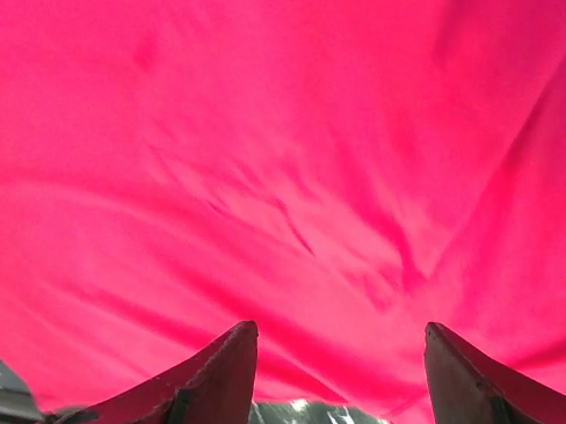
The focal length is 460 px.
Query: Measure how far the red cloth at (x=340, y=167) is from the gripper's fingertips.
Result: 0.088 m
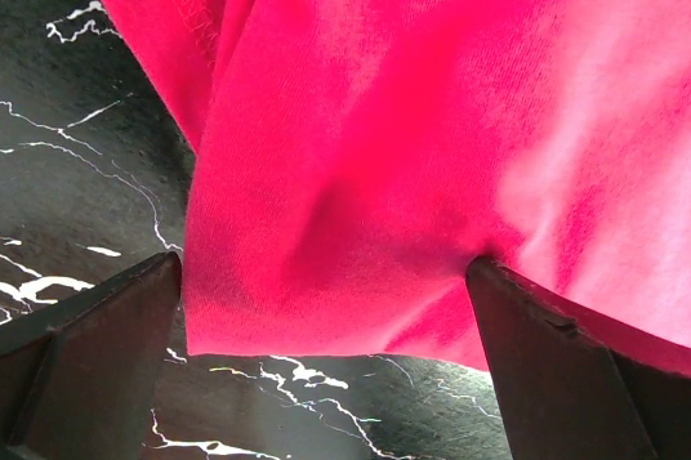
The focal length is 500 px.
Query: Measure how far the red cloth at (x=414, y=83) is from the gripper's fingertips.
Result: 0.061 m
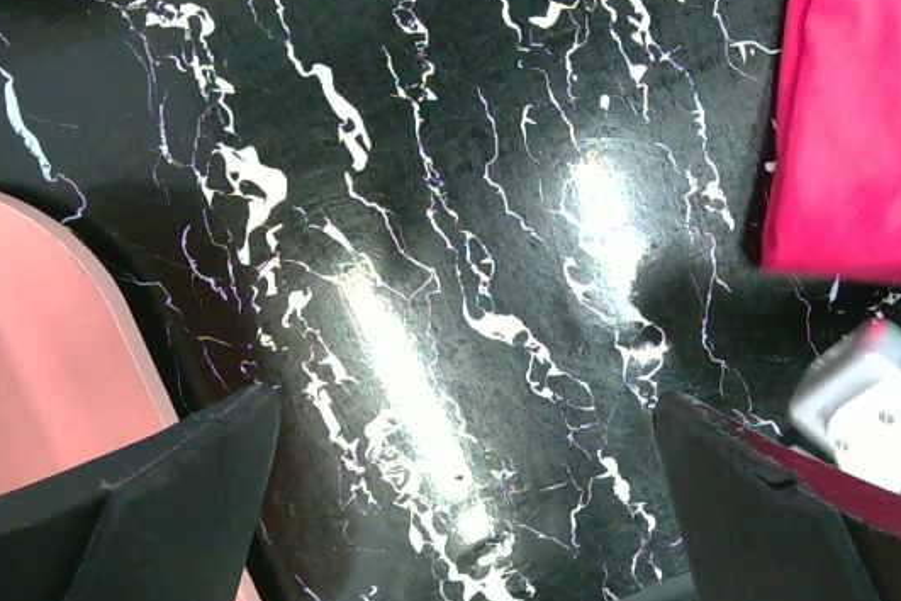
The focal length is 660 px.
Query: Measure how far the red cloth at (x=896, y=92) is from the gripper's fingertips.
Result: 0.280 m
